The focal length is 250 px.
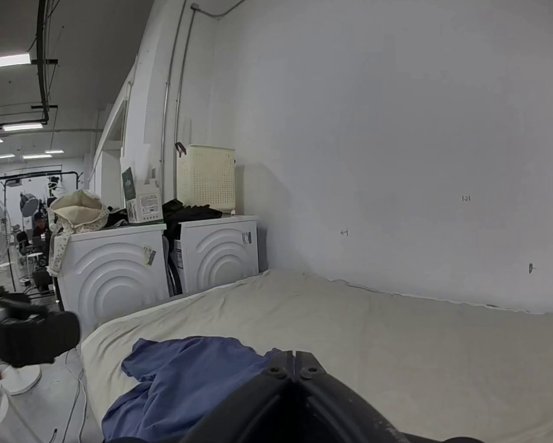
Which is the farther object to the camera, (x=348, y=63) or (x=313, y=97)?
(x=313, y=97)

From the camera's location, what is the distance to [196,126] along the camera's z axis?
2.21 metres

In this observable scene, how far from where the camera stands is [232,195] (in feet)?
5.85

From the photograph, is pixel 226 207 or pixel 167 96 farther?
pixel 167 96

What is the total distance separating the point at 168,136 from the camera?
2019 millimetres

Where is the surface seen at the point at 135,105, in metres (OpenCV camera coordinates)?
(-1.459, -1.219, 2.130)

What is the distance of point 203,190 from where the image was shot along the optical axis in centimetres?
161.5

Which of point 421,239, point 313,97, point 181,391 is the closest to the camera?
point 181,391

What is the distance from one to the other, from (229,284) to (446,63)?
61.41 inches

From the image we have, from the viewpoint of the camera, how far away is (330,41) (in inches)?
51.17

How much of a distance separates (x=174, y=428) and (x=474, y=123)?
1.44m

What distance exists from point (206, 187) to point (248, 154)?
45.0 cm

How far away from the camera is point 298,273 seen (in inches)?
53.90

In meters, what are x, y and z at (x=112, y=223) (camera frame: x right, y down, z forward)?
(-0.918, -0.010, 1.188)

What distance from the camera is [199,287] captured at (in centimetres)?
130.7

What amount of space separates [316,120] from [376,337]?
1246 mm

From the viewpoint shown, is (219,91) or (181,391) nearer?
(181,391)

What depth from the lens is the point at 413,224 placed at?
1050 millimetres

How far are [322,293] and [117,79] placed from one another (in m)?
6.50

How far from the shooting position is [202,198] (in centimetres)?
160.5

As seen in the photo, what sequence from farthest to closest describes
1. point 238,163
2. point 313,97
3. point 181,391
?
point 238,163 > point 313,97 > point 181,391

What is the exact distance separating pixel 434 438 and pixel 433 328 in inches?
17.95

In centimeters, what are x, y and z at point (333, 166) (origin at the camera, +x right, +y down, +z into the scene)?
(32.0, -31.4, 135.4)
